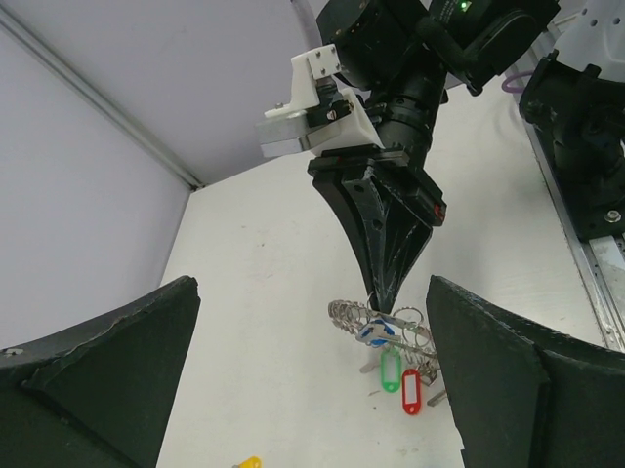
Q: Horizontal alignment with the green tag @ (389,360) requires moving which way, left or right?
A: right
Q: Determine the left-right offset of the red tag @ (411,379) from the fingertips.
A: 109 millimeters to the right
Q: How far is the green tag @ (389,360) in front of your fingers, counting only the direction they point?
A: roughly 97 millimeters
